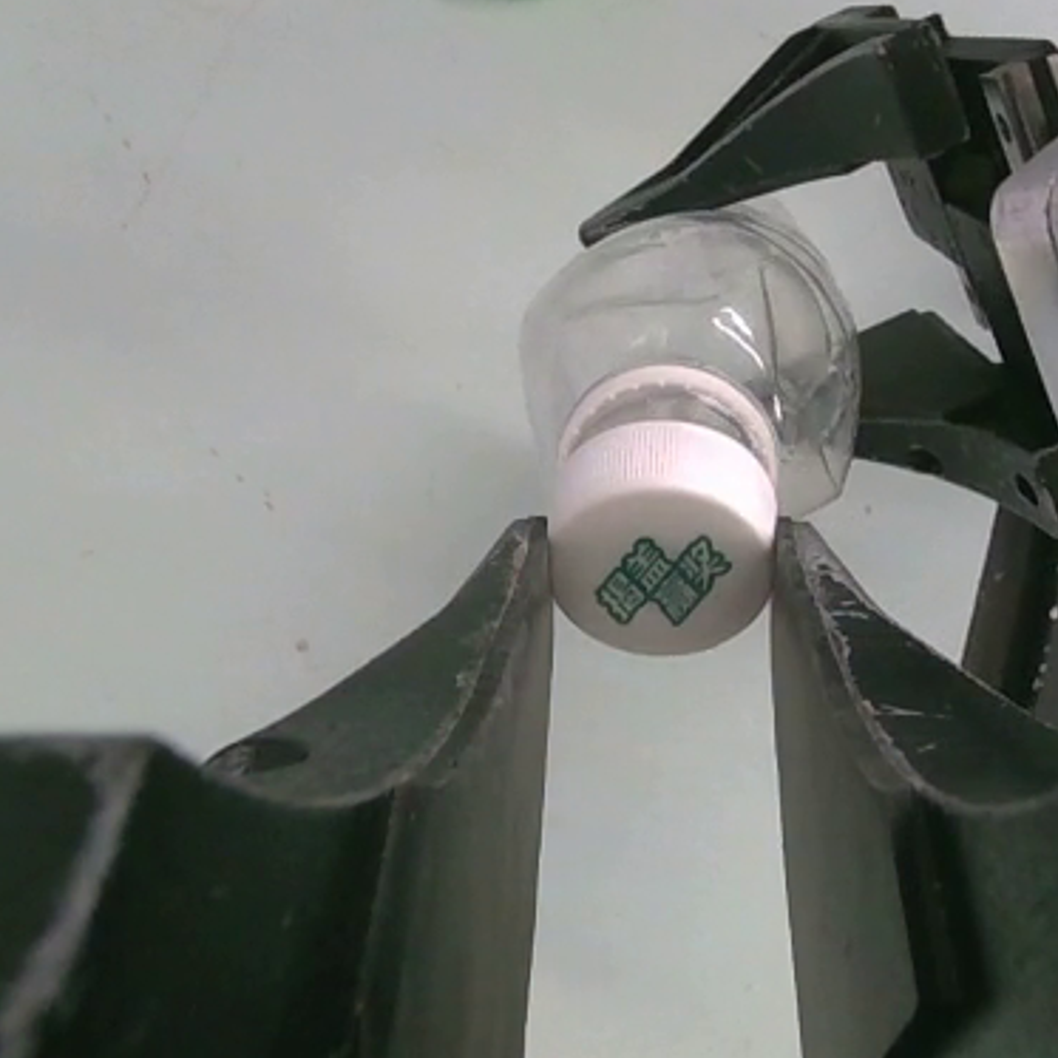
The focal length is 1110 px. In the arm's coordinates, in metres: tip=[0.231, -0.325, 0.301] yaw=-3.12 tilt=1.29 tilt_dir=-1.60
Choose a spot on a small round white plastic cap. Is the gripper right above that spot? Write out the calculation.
Small round white plastic cap: at (662, 514)
Where the gripper would land: (668, 542)
Gap right in the image ≈ -0.004 m
Gap up in the image ≈ -0.001 m
Image right, in the arm's axes = (cos(yaw), sin(yaw)) = (cos(-3.12), sin(-3.12)) = (-1.000, -0.022)
Image up, in the arm's axes = (-sin(yaw), cos(yaw)) = (0.022, -1.000)
Move = gap right · image right + gap up · image up = -0.004 · (-1.000, -0.022) + (-0.001) · (0.022, -1.000) = (0.004, 0.001) m
Goal = tip + move = (0.231, -0.325) + (0.004, 0.001) = (0.235, -0.324) m
Length of the move = √(0.004² + 0.001²) = 0.004 m
Lined up (within 0.02 m)? 0.004 < 0.02, so yes
